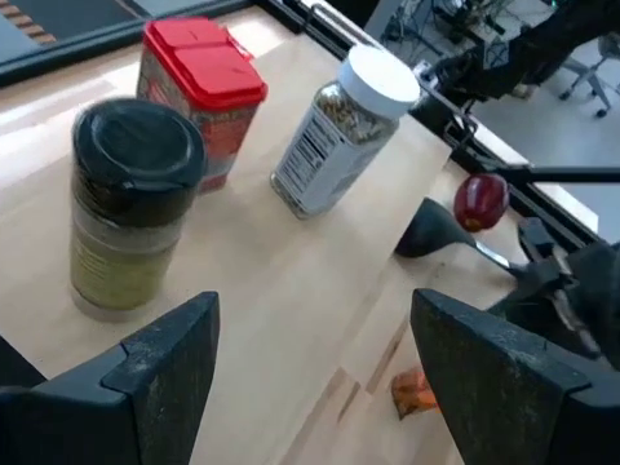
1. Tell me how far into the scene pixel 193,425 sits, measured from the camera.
About 8.3cm.
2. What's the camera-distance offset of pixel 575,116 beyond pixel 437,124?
About 268.3cm.
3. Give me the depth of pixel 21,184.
About 21.5cm.
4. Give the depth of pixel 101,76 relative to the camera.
About 48.1cm.
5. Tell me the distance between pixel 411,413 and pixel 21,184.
About 38.1cm.
